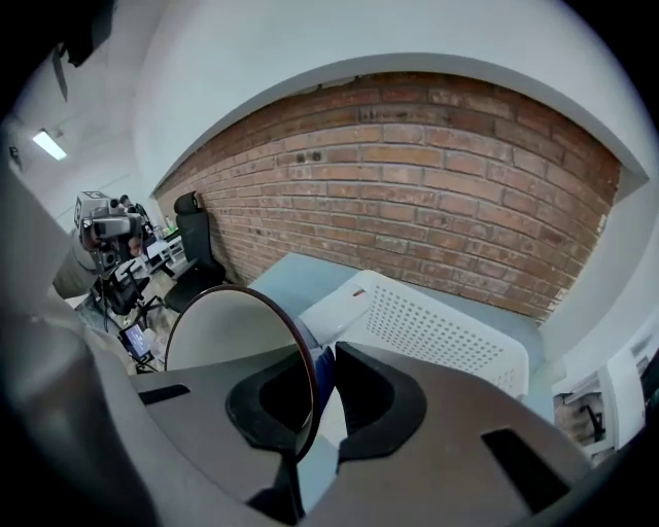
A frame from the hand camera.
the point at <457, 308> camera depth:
0.462 m
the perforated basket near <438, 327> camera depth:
0.248 m
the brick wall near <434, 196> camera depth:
0.380 m
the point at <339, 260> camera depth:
0.701 m
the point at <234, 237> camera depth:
1.079 m
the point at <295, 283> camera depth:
0.624 m
